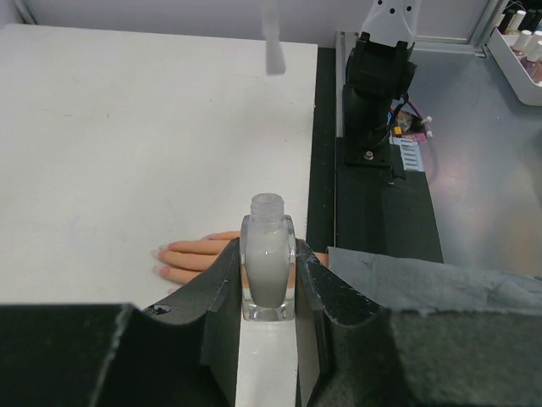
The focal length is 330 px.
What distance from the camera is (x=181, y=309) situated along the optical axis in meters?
0.076

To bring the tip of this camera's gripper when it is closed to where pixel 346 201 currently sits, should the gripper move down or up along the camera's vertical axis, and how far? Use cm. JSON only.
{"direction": "up", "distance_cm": 2.7}

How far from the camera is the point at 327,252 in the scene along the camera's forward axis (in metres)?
0.366

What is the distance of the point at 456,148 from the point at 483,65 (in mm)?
271

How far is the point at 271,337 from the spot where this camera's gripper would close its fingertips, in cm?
23.1

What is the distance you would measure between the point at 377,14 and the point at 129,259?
0.414 metres

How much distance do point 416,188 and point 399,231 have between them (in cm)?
8.2

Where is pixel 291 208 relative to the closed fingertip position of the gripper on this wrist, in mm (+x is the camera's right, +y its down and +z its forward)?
(27, -18, 299)

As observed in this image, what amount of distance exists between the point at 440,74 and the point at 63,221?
0.694 meters

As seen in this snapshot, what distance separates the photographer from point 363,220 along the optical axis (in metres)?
0.433

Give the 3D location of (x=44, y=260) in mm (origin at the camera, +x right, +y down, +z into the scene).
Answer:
(-276, 63, 397)

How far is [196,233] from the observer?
423 millimetres

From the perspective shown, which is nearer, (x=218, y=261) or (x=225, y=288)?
(x=225, y=288)

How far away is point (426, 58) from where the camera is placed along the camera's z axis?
2.205 ft

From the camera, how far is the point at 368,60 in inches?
16.59

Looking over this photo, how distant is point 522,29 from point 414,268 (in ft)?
2.091

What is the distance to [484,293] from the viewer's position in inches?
12.89

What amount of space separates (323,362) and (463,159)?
532 mm

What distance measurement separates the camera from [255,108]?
0.572 metres

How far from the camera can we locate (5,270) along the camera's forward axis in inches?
15.33

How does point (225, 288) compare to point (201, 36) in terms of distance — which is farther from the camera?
point (201, 36)

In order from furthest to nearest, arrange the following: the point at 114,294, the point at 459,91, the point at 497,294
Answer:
the point at 459,91, the point at 114,294, the point at 497,294

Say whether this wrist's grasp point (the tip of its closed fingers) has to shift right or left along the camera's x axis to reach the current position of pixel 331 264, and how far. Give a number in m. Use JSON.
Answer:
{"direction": "right", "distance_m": 0.062}

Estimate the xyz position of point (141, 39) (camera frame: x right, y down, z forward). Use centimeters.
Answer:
(-28.2, -36.1, 70.4)

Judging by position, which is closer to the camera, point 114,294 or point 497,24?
point 114,294

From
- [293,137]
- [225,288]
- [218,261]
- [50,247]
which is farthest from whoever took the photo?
[293,137]

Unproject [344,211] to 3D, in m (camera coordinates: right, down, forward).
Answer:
(0.095, 0.004, 0.443)
